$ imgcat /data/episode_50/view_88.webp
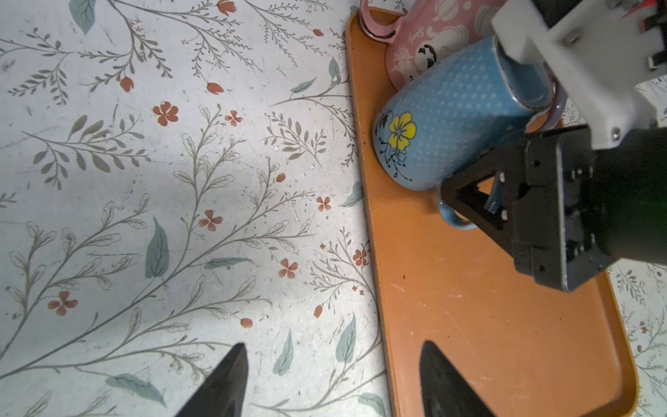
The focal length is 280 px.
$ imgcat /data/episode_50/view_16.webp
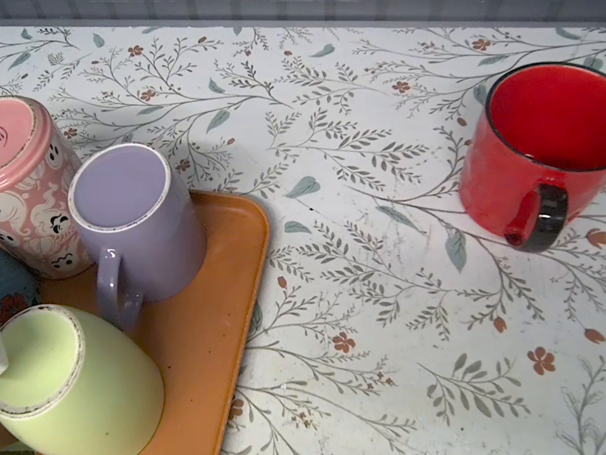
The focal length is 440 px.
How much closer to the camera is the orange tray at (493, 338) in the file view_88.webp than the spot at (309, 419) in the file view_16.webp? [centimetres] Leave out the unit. 5.7
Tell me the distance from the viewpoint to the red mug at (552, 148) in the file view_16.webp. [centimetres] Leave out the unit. 37.8
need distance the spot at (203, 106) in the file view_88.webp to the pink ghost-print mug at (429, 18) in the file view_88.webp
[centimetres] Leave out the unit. 18.2
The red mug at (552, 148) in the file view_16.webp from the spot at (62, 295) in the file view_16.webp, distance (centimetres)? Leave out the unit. 40.6
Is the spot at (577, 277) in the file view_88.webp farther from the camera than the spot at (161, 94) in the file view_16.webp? no
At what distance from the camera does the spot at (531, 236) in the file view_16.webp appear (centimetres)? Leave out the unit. 29.6
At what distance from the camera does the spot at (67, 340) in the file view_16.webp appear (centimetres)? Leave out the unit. 21.7
